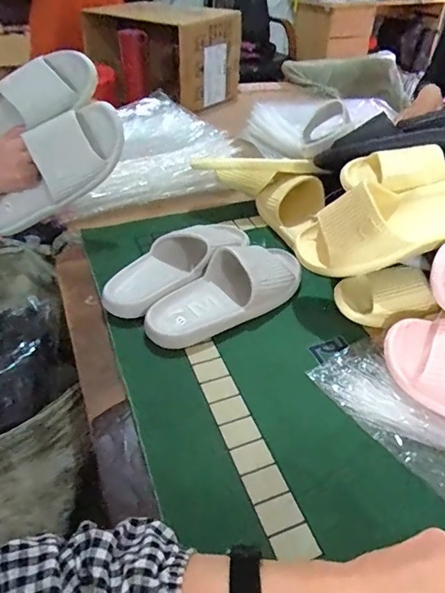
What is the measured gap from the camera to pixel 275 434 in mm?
485

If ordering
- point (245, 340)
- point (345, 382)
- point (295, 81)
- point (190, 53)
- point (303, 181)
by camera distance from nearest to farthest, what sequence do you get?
point (345, 382)
point (245, 340)
point (303, 181)
point (190, 53)
point (295, 81)

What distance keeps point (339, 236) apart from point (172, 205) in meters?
0.409

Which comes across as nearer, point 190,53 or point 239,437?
point 239,437

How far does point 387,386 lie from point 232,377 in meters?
0.181

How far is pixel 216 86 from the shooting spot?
1347mm

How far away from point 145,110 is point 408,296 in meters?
0.792

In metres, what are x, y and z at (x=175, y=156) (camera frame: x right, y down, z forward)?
(-0.100, -0.296, 0.940)

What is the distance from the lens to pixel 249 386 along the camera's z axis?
533mm

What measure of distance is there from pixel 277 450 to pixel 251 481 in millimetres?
45

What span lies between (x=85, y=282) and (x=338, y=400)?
38.6 centimetres

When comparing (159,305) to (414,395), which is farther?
(159,305)

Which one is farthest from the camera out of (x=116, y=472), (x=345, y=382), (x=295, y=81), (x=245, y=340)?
(x=295, y=81)

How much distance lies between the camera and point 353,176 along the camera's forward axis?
659 millimetres

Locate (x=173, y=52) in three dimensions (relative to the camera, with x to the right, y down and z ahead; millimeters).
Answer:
(-153, -761, 1390)

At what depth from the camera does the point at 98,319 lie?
62.1cm

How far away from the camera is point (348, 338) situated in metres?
0.591

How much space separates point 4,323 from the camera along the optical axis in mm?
754

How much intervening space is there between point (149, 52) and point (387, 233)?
1090 millimetres

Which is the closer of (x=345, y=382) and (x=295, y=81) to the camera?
(x=345, y=382)

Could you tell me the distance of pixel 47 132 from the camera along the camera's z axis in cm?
70.6

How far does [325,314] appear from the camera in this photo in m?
0.627

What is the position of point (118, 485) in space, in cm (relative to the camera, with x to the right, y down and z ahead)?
(-10.4, 18.9, 44.5)
